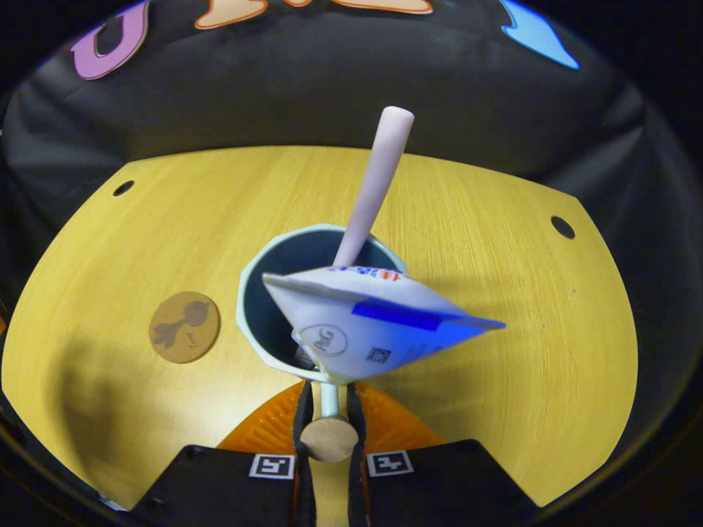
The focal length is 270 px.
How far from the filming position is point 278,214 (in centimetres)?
29.7

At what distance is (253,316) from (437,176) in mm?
362

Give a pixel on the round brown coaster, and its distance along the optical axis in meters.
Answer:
(184, 327), 0.197 meters

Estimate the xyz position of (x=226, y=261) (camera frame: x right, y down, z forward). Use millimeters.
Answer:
(-131, -4, 250)

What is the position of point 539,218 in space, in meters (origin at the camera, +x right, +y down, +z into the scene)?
(0.300, -0.084, 0.324)

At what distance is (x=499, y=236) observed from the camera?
0.289m

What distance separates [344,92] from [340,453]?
46.9cm

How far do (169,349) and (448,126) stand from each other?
51.9 centimetres

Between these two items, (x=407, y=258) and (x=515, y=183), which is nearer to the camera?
(x=407, y=258)

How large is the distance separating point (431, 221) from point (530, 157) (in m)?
0.322

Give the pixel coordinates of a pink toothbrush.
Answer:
(375, 179)

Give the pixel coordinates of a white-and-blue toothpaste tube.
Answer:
[375,320]

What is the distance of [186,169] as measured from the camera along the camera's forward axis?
377mm

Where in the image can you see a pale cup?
(262,332)

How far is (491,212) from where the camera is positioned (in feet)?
1.047

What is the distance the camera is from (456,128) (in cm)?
36.2

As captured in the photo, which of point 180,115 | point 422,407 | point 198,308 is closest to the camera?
point 422,407

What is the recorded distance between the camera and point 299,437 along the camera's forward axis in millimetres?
75

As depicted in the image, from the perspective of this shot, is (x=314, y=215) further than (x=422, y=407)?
Yes

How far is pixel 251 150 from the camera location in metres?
0.412

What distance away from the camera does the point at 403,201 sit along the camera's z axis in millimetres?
321
